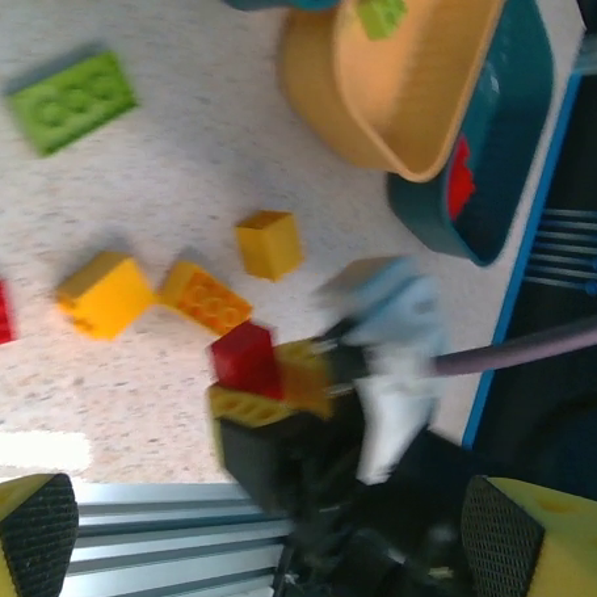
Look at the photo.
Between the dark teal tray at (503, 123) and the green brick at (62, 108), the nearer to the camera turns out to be the green brick.
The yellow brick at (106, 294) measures 0.046 m across.
